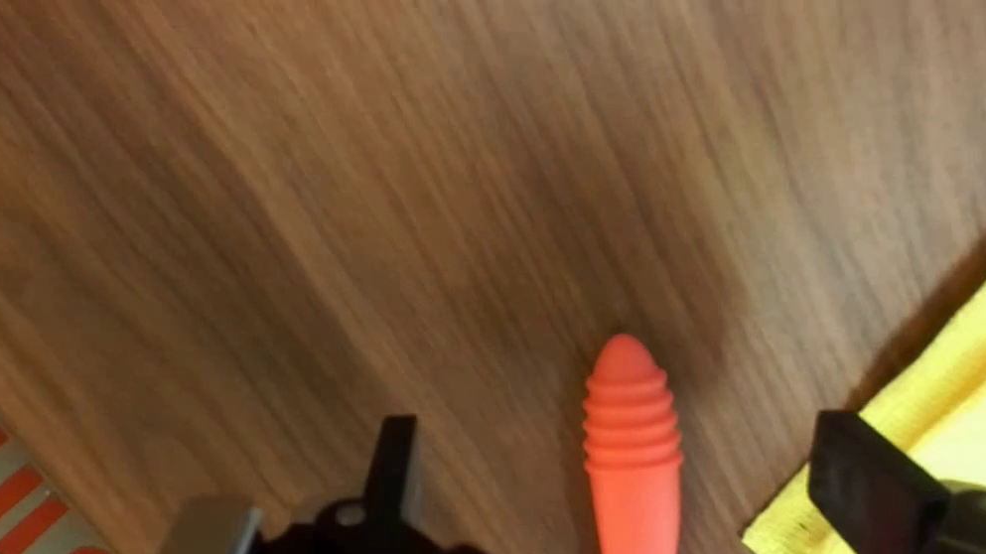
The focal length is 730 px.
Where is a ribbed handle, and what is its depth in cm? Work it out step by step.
Position in the image: (632, 496)
Edge pixels: (584, 466), (681, 466)
Size in the image = 681 − 584 = 97 px
Real size ≈ 2.4 cm
Distance from the camera = focal length × real size ÷ size in the image = 730 × 2.4 ÷ 97 = 18.1 cm
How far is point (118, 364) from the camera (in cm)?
18.6
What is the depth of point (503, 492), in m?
0.198
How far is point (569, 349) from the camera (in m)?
0.184
